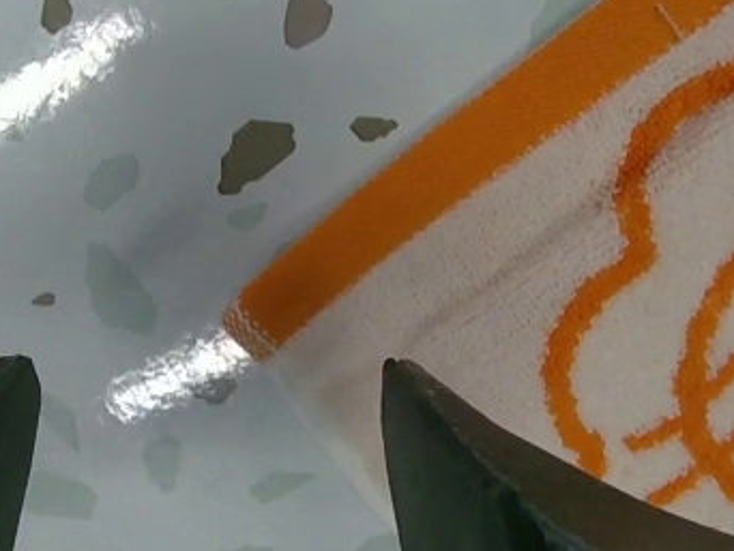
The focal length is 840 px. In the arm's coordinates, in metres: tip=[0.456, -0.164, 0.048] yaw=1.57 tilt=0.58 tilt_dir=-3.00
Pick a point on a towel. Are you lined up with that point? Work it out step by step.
Towel: at (651, 249)
Spot straight below the gripper: (225, 311)
Gap right in the picture ≈ 0.087 m
Gap up in the picture ≈ 0.015 m
Picture right, in the arm's axes = (cos(yaw), sin(yaw)) = (cos(1.57), sin(1.57)) = (0.001, 1.000)
Picture up, in the arm's axes = (-sin(yaw), cos(yaw)) = (-1.000, 0.001)
Move = gap right × picture right + gap up × picture up = 0.087 × (0.001, 1.000) + 0.015 × (-1.000, 0.001) = (-0.015, 0.087) m
Target = tip + move = (0.456, -0.164) + (-0.015, 0.087) = (0.441, -0.077) m
Length of the move = √((-0.015)² + 0.087²) = 0.088 m
Lined up (within 0.02 m)? 0.088 ≥ 0.02, so no
